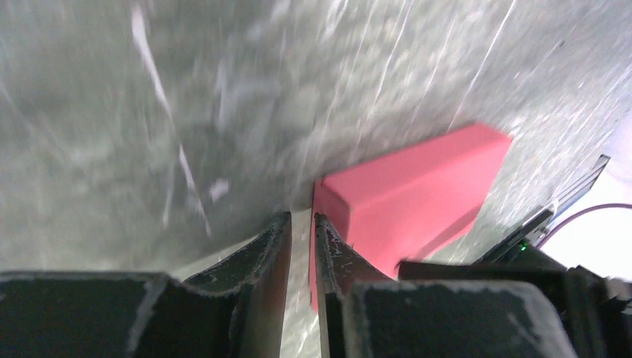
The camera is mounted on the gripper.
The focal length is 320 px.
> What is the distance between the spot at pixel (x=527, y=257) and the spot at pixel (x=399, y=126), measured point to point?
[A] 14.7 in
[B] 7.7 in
A
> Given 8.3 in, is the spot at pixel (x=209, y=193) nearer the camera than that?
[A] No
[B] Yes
B
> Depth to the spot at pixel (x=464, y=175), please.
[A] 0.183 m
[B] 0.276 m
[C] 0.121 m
A
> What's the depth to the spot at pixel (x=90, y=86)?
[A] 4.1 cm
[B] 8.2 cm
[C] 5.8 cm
B
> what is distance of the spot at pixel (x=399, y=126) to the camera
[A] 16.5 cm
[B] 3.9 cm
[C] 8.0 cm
A
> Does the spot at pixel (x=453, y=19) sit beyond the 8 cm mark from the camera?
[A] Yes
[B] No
A
